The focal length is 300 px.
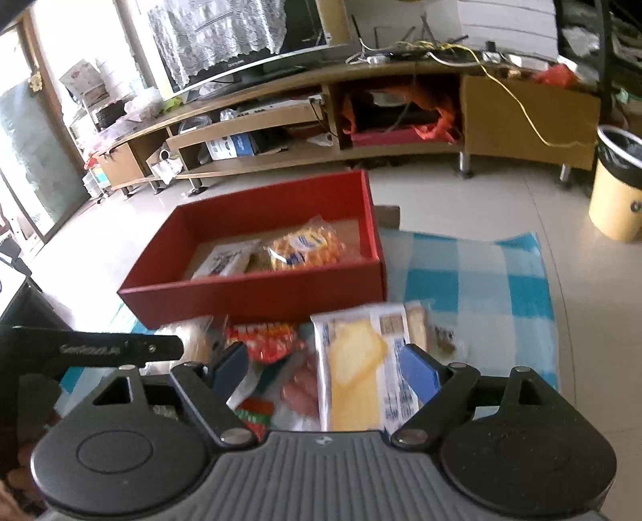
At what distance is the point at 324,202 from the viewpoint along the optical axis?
0.40m

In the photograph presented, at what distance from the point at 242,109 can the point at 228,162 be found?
259 mm

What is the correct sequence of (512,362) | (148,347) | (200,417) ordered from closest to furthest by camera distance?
1. (200,417)
2. (148,347)
3. (512,362)

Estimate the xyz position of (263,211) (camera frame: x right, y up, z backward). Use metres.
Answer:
(-0.083, 0.096, -0.409)

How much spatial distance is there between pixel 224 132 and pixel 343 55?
58.8 cm

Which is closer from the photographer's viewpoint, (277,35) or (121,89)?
(277,35)

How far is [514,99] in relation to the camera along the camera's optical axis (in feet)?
1.85

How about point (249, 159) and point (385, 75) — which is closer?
point (385, 75)

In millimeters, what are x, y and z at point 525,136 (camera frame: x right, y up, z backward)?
(571, 401, -627)

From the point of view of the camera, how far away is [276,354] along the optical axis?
0.24 meters

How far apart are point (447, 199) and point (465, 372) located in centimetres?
85.5

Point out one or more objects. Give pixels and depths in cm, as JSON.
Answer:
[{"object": "yellow cake packet", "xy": [357, 372], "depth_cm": 21.3}, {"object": "blue-and-white checked cloth", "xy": [481, 280], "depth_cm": 28.2}]

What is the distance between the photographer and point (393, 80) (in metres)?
0.76

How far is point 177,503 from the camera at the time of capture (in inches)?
1.34

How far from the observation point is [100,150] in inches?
49.98

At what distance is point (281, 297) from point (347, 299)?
0.06m

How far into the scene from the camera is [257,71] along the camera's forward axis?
3.300 feet

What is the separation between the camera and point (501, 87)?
0.56m
